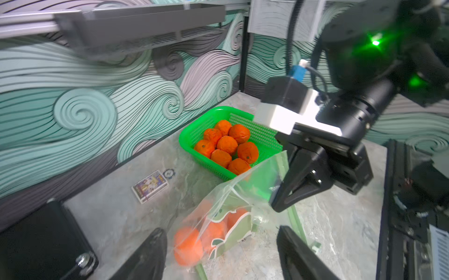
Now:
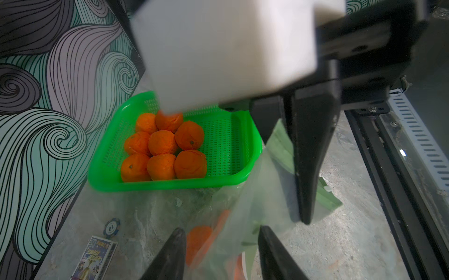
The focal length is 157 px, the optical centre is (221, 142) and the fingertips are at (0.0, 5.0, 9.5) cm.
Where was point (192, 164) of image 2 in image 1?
[241, 170]
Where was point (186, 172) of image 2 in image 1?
[236, 172]
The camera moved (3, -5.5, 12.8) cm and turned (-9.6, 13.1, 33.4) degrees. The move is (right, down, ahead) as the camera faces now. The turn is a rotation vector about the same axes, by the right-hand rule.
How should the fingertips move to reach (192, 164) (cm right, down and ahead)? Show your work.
Same point in image 1: (241, 170)
Lens distortion: small
With the camera's turn undone = (241, 170) rotated by (9.6, -13.1, -33.4) degrees = (211, 139)
Disparity in y = 139 − 164 = -25 px
Pixels from centre = 139 − 142 = -3 px
Depth = (focal length × move down − pixels from centre × move ahead) ÷ disparity = (157 × (-5.5) − (-3) × 12.8) ÷ (-25) = (-863.5 − (-38.4)) ÷ (-25) = -825.1 ÷ (-25) = 33.0 cm
Right of the camera ≈ -6.2 cm
Down from the camera ≈ 4.3 cm
From the fingertips = (right, down, depth) − fingertips = (-6.2, 4.3, 33.0) − (0.0, 5.0, 9.5) = (-6.2, -0.7, 23.5) cm
If I closed now, would that point be between the fingertips? no
